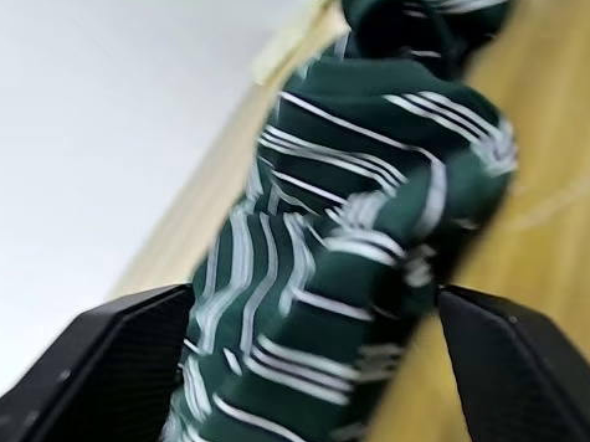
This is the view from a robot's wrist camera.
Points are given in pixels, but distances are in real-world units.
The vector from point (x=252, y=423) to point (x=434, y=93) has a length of 15.0 centimeters.
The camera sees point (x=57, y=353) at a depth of 6.1 centimeters.
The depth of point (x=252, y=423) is 13.4 centimeters.
